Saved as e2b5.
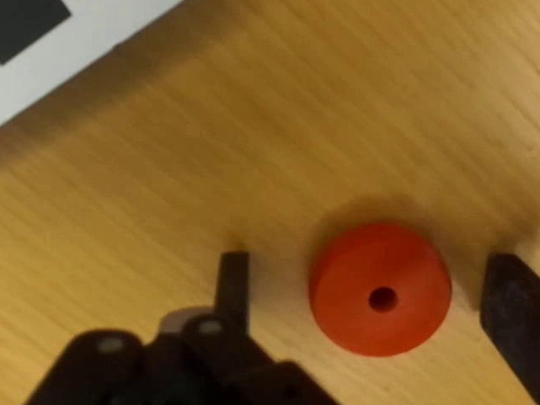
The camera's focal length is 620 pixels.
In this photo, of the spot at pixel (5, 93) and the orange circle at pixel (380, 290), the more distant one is the orange circle at pixel (380, 290).
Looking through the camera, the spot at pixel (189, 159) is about 16 cm away.
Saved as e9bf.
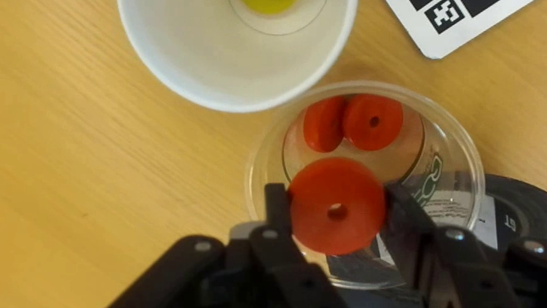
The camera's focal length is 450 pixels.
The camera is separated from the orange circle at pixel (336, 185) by 16 cm.
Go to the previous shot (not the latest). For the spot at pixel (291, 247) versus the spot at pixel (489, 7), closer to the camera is the spot at pixel (489, 7).
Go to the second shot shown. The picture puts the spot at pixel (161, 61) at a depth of 18 cm.
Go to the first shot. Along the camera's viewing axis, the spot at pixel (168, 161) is 16 cm out.
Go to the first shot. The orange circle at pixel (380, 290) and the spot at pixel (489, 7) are 7 cm apart.
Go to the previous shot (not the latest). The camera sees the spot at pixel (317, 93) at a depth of 15 cm.
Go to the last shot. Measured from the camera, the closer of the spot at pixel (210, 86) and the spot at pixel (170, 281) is the spot at pixel (170, 281).
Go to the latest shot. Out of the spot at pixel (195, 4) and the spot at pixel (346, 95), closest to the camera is the spot at pixel (195, 4).
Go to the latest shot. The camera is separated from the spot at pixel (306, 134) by 27 cm.
